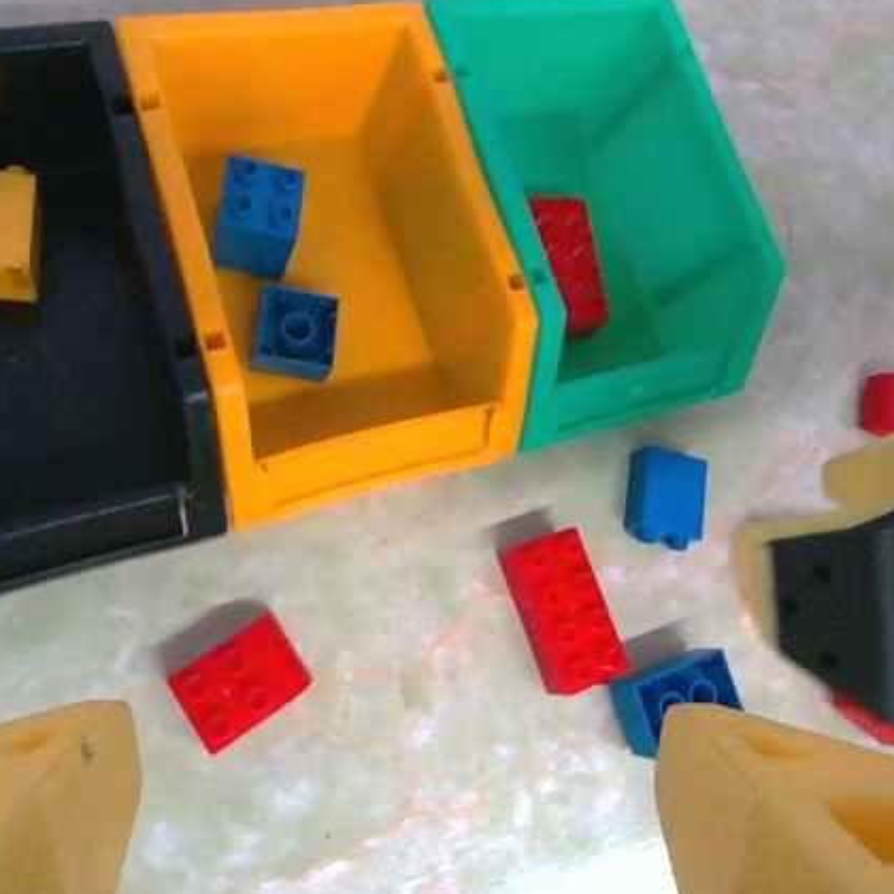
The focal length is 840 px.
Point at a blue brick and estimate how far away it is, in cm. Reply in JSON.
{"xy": [697, 675], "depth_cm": 36.1}
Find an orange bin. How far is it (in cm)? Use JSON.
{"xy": [337, 94], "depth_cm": 35.6}
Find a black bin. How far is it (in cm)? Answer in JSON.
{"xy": [15, 456], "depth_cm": 31.7}
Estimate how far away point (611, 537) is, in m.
0.38
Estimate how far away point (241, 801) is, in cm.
31.2
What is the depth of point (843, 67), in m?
0.51
